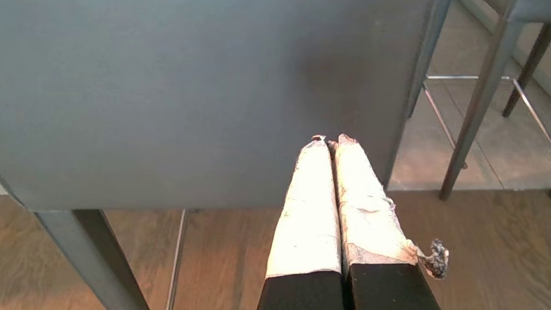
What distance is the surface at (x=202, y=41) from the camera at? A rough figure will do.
Around 24 cm

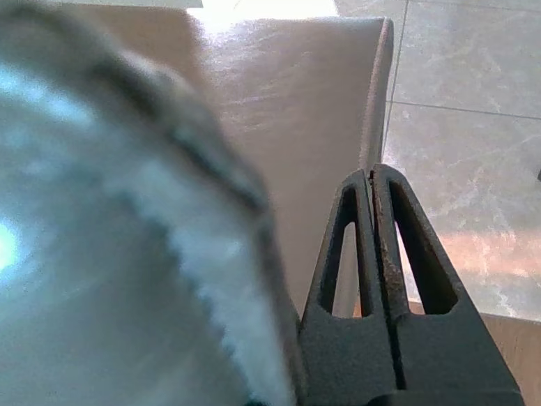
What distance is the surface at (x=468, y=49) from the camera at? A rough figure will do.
Around 144 cm

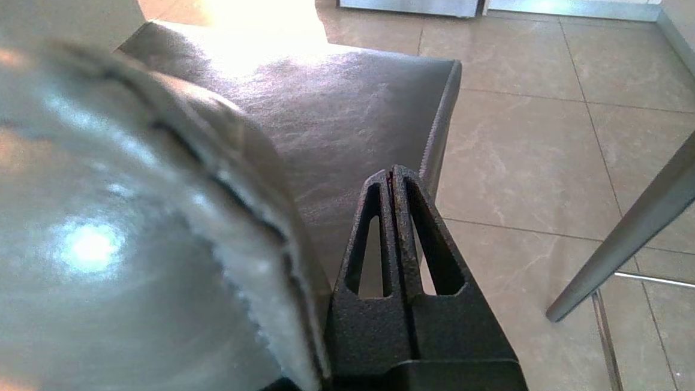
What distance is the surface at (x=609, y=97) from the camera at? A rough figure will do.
Around 140 cm

